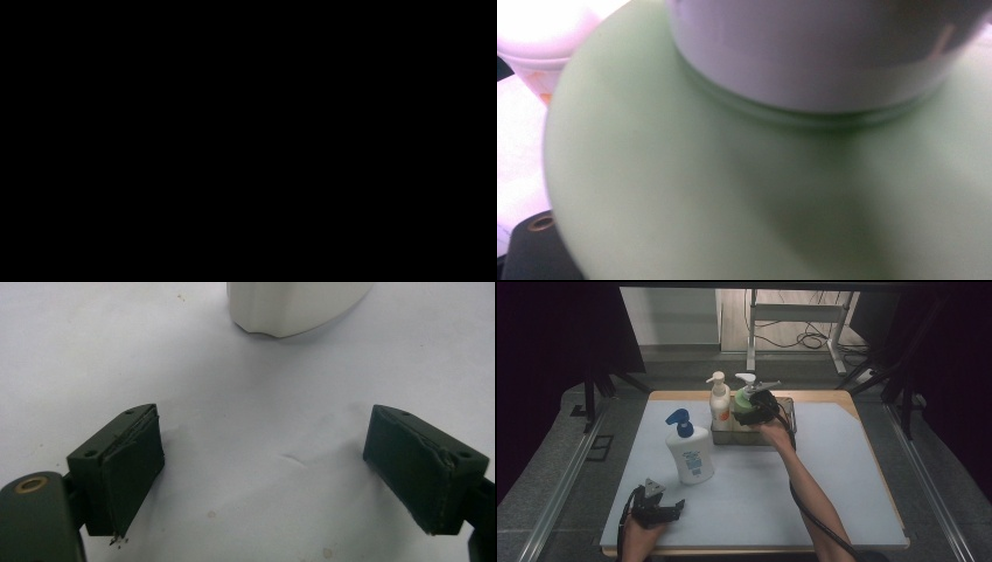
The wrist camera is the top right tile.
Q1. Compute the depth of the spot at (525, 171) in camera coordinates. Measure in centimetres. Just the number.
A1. 24.1

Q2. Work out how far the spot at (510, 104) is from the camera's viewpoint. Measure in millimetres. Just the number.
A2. 291

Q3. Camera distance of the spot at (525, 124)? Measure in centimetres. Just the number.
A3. 27.5

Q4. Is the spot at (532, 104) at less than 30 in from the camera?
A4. Yes.

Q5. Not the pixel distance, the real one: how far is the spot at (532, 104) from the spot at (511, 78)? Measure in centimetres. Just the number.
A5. 6.5

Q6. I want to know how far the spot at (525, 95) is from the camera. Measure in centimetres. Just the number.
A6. 30.0

